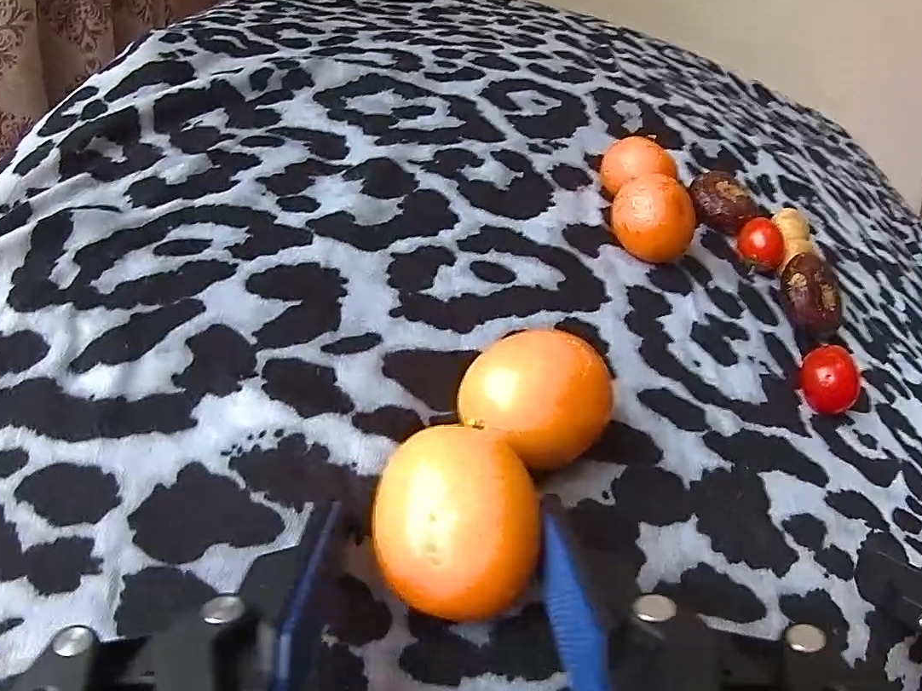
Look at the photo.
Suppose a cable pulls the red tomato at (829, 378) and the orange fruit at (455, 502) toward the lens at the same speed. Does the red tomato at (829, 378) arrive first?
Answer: no
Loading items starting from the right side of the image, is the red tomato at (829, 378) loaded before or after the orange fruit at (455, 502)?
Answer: before
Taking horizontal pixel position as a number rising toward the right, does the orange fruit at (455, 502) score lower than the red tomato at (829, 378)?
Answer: yes
